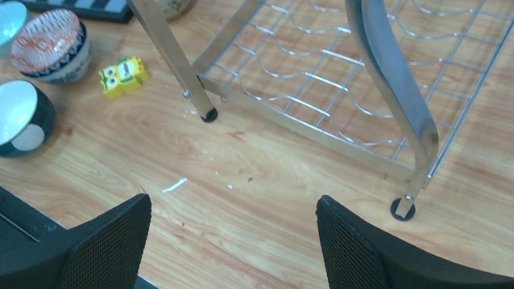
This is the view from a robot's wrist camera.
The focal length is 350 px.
Operator: Align with the rack at 384,70: left or right?
Robot: Confirmed: right.
Operator: I need the approach-axis distance from the fingertips to the rack at 384,70.
Robot: Estimated 7.1 cm.
